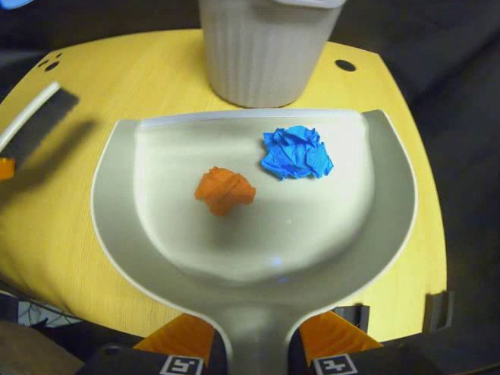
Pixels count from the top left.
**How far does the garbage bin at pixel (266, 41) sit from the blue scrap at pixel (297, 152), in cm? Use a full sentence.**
The Euclidean distance from the blue scrap at pixel (297, 152) to the garbage bin at pixel (266, 41) measures 17.9 cm.

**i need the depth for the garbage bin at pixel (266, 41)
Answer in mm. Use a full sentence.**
Seen from the camera, the garbage bin at pixel (266, 41) lies at a depth of 237 mm.

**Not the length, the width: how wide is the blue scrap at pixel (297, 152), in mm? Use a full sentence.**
The span of the blue scrap at pixel (297, 152) from edge to edge is 47 mm.

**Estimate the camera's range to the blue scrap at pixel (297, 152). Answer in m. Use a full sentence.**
Seen from the camera, the blue scrap at pixel (297, 152) lies at a depth of 0.178 m.

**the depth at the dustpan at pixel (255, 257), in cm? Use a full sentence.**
Seen from the camera, the dustpan at pixel (255, 257) lies at a depth of 16.1 cm.

